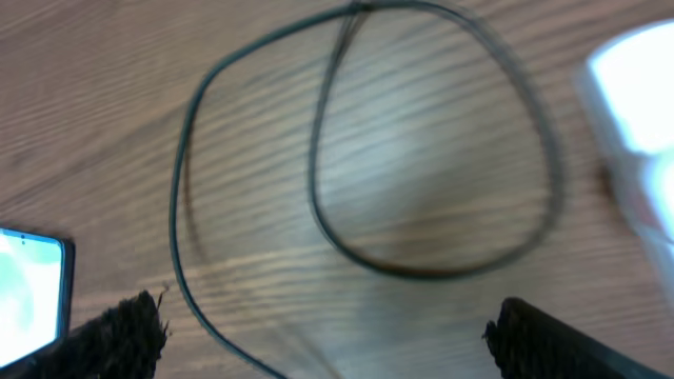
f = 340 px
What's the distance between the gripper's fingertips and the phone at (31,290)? Close to 29.0 cm.
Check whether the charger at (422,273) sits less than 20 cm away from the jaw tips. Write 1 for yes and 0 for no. 1
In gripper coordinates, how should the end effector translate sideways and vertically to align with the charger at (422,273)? Go 5.7 cm to the right and 7.0 cm down.
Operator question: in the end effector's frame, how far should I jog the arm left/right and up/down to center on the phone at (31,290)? To line the gripper up with the phone at (31,290) in its own frame, it should move 23.4 cm to the left and 10.9 cm down.
